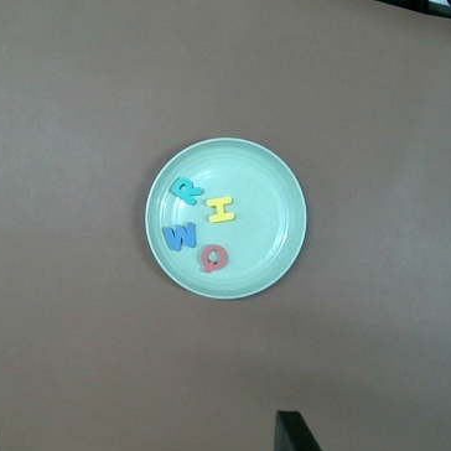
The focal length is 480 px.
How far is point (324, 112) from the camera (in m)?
0.614
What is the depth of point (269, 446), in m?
0.636
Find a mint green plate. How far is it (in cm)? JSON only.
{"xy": [262, 240], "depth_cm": 61.6}
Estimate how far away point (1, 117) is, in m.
0.624
